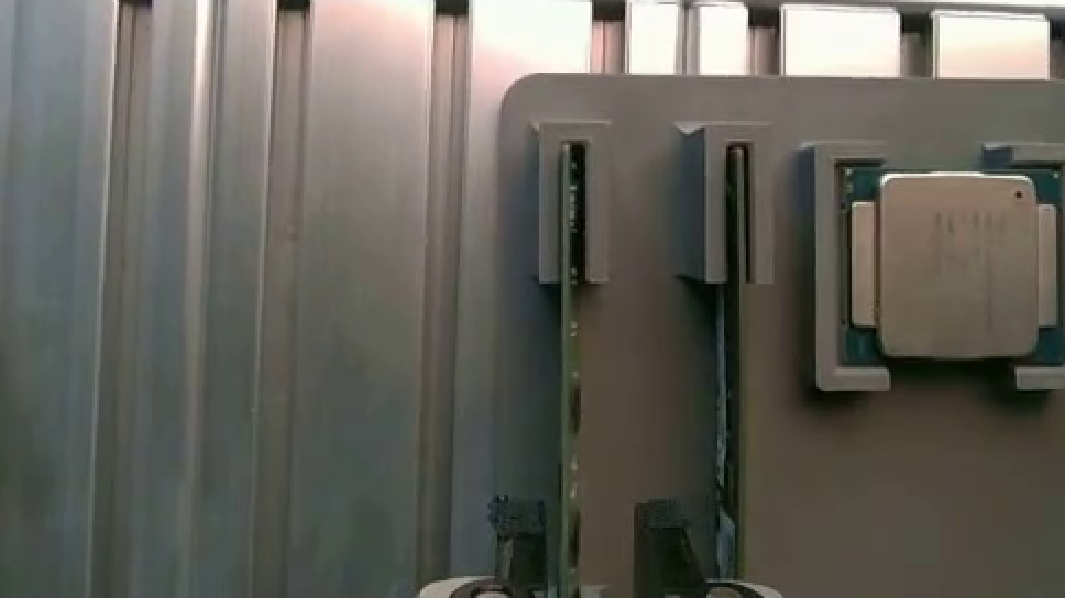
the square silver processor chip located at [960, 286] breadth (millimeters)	38
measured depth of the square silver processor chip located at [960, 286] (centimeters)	19.9
